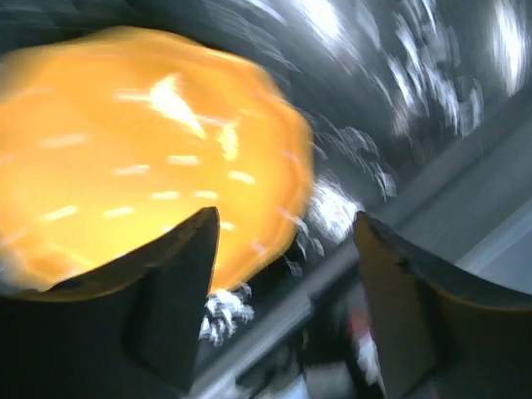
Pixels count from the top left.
what's the forward distance to the orange plate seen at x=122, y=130 from the fingertips along the approach axis
Tell me briefly.
Answer: 8.8 cm along the approach axis.
The orange plate, relative to the gripper: left side or right side? Tell me briefly.
Answer: The orange plate? left.
